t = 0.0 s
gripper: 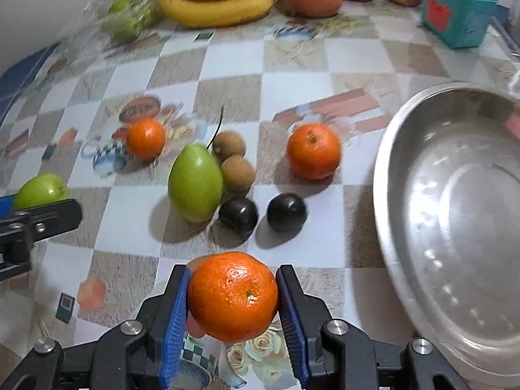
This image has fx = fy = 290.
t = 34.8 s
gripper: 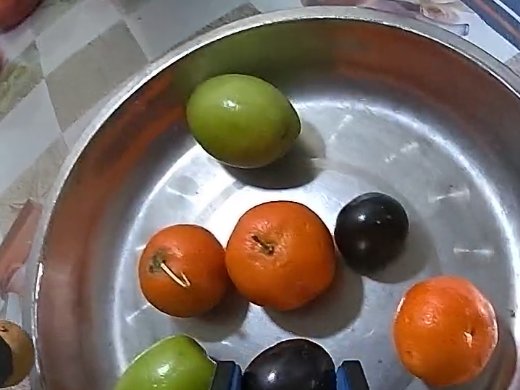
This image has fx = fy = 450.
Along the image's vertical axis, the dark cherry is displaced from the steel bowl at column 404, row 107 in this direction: down.
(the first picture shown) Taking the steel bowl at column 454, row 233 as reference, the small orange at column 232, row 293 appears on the left side in the photo.
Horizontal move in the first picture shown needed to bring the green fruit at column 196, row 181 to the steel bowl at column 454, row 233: right.
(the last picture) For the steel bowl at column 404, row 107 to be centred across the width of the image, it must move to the left.
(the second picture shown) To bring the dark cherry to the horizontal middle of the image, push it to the left.
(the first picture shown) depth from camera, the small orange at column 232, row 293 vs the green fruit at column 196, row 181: closer
